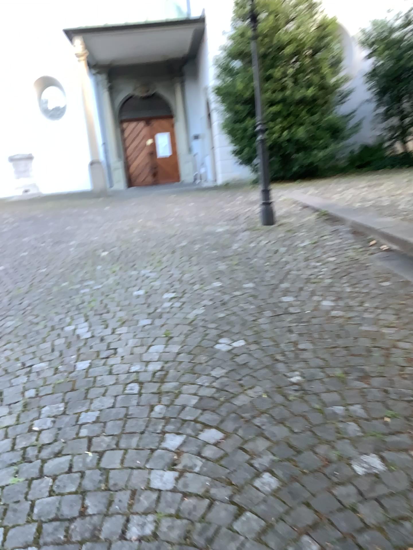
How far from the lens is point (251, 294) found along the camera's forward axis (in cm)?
351

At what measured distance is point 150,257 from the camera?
15.6 ft

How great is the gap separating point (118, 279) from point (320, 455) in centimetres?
276

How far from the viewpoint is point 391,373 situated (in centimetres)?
226

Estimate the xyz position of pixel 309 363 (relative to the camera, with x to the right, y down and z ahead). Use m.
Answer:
(0.56, 0.51, 2.46)

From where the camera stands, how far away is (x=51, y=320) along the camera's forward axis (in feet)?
11.1

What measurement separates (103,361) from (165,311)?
0.74 m

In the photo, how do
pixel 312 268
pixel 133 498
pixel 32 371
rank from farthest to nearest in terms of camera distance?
pixel 312 268 → pixel 32 371 → pixel 133 498

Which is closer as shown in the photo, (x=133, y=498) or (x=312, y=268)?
(x=133, y=498)

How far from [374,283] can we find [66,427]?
2471 mm

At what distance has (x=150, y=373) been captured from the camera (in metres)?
2.49

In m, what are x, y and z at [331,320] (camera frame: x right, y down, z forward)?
(0.81, 0.33, 2.95)

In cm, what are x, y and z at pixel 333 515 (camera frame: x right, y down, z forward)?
(42, 82, 151)

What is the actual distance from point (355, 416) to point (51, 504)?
127 centimetres

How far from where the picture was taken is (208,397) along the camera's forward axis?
223cm

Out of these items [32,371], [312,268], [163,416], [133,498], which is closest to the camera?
[133,498]

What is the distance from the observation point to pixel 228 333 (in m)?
2.90

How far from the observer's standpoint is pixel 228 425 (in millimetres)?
2008

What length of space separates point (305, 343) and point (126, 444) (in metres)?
1.22

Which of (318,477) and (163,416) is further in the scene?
(163,416)

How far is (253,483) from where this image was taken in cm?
167

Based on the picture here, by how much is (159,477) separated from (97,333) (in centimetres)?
148
